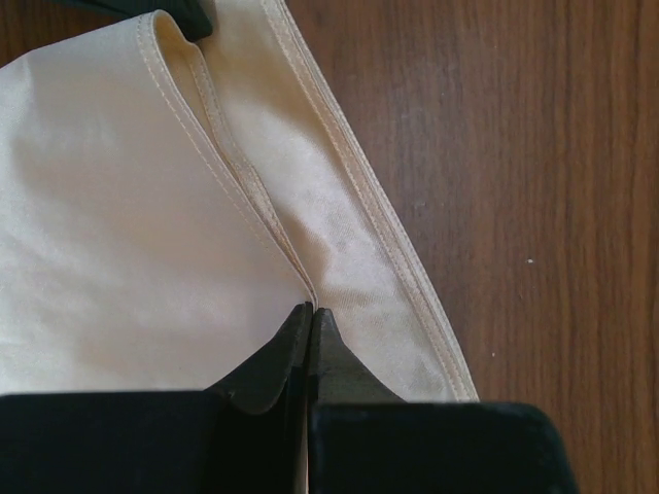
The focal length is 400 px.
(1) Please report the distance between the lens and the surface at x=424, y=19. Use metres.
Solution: 0.187 m.
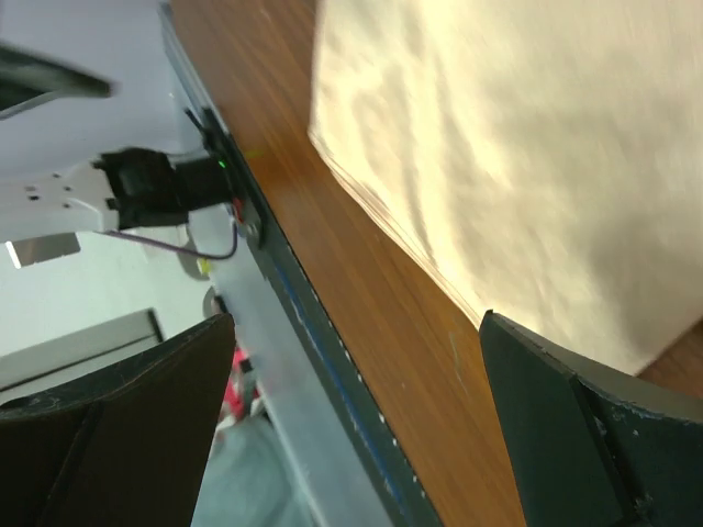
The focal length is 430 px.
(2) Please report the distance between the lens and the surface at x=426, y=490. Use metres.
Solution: 0.363 m.
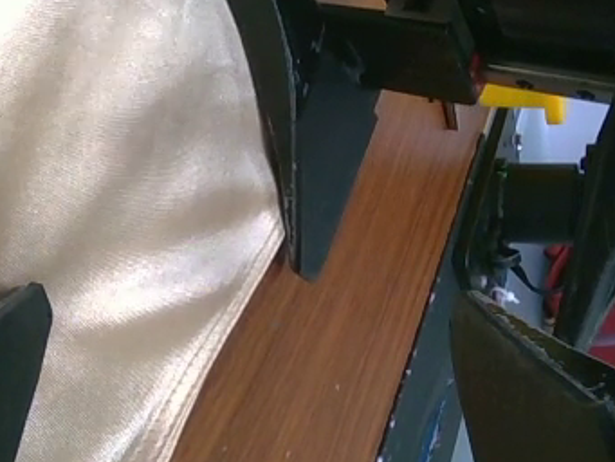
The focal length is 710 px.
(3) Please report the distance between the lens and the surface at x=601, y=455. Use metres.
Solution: 0.083 m.
